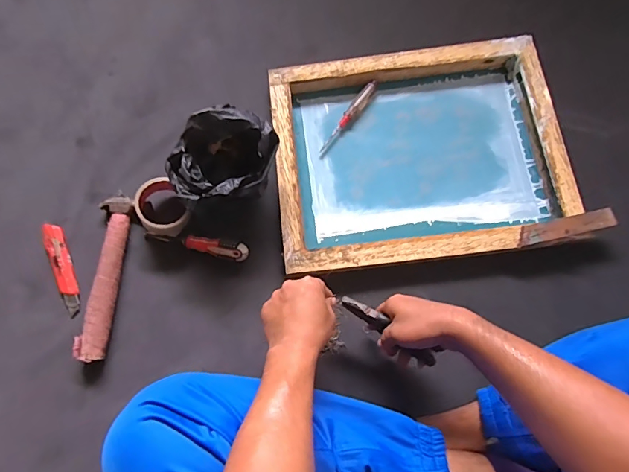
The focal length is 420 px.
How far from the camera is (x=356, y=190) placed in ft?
2.335

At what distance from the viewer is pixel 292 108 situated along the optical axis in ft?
2.473

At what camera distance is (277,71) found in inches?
29.17

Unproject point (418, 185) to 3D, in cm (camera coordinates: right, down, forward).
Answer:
(17.7, -8.8, 70.6)

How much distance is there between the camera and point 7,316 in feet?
2.153

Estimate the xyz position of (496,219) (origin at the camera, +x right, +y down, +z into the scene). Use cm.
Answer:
(30.1, -2.8, 68.9)

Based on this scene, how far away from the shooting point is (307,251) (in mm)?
656

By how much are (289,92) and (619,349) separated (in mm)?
611

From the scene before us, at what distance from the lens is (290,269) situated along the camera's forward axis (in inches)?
25.64

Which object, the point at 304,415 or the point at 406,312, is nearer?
the point at 304,415

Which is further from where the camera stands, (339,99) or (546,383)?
(339,99)

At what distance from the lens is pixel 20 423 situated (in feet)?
2.032

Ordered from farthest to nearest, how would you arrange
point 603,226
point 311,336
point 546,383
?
point 603,226
point 311,336
point 546,383

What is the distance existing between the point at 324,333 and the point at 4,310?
52.4cm

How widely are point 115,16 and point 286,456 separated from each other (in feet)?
2.744

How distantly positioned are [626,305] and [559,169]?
0.747ft

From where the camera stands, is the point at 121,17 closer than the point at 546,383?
No

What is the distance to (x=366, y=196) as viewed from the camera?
70.6 centimetres

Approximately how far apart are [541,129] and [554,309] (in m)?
0.293

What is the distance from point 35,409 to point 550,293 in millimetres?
811

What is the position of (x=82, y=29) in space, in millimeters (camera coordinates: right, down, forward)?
(-449, -401, 793)

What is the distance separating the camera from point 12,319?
65.6 centimetres

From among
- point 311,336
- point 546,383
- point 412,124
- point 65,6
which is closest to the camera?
point 546,383
